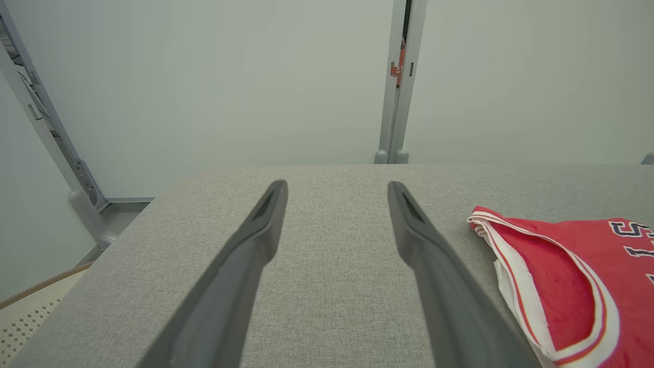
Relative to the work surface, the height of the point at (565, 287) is 21 millimeters.
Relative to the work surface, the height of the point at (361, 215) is 0 millimeters.
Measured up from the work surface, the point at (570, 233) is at 22 millimeters.
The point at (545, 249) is 25 millimeters above the work surface.
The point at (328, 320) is 0 millimeters above the work surface.
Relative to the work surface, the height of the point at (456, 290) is 160 millimeters.
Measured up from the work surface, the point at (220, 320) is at 163 millimeters.
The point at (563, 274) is 23 millimeters above the work surface.
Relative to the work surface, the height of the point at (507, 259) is 20 millimeters.
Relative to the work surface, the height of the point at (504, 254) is 21 millimeters.
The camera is 220 millimeters above the work surface.
